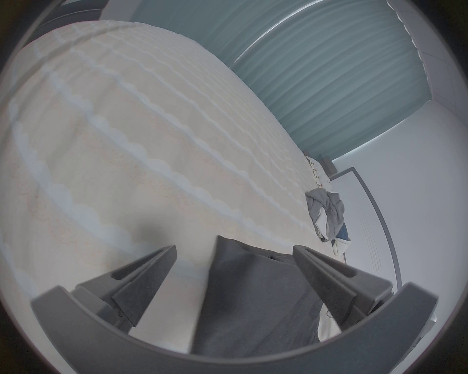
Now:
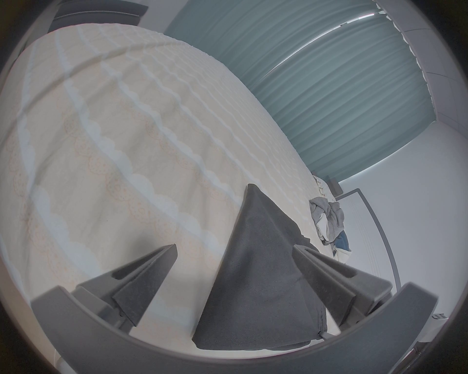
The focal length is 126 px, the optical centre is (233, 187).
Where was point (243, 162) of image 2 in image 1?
[209, 187]
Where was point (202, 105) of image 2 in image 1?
[136, 100]
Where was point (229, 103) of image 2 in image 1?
[193, 85]
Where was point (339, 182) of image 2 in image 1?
[333, 161]
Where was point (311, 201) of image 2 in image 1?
[307, 194]
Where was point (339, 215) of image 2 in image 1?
[339, 208]
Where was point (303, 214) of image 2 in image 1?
[300, 220]
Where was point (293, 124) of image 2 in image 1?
[281, 101]
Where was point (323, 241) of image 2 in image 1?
[322, 239]
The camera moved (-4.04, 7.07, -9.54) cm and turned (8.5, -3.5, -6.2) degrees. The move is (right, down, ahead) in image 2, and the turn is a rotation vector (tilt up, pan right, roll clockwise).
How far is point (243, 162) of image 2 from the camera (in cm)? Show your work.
Same point in image 1: (209, 187)
Lens distortion: small
With the camera's turn undone = (209, 187) rotated by (-8.5, 3.5, 6.2) degrees = (216, 204)
Shift in y = 204 - 162 = 42 px
Pixels from centre = 204 - 187 = 17 px
Depth = (focal length * move down - pixels from centre * move ahead) / shift = (126 * 7.07 - 17 * (-9.54)) / 42 = (890.82 - (-162.18)) / 42 = 1053 / 42 = 25.1 cm
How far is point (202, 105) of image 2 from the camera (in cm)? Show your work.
Same point in image 1: (136, 100)
Lens distortion: too large to triangulate
Estimated depth: about 23.9 cm
